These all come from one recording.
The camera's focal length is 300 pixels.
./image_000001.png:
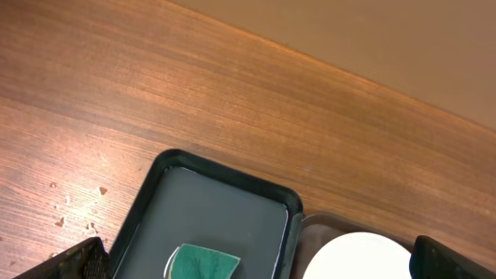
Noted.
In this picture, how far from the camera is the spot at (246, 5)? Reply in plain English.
About 497 mm.
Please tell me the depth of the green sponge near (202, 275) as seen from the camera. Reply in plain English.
Roughly 331 mm.
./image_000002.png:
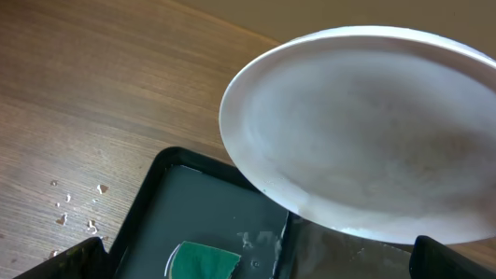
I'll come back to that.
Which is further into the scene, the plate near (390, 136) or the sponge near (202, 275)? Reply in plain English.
My answer is the sponge.
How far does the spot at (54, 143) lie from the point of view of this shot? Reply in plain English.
Close to 388 mm.
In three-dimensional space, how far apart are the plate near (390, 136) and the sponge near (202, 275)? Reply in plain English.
That's roughly 260 mm.
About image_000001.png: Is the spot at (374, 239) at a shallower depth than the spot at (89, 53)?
Yes
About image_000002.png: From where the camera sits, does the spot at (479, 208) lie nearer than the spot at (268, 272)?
Yes
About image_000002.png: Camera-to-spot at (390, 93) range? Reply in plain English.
Roughly 160 mm.
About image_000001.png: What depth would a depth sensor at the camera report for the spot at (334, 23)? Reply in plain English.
I'd estimate 470 mm.
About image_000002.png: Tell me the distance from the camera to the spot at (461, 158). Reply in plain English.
About 173 mm from the camera.
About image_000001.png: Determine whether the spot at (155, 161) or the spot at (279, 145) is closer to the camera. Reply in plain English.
Should be the spot at (155, 161).
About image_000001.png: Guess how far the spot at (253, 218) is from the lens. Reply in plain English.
Around 382 mm.
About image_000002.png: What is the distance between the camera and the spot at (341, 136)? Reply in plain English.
I'd estimate 206 mm.
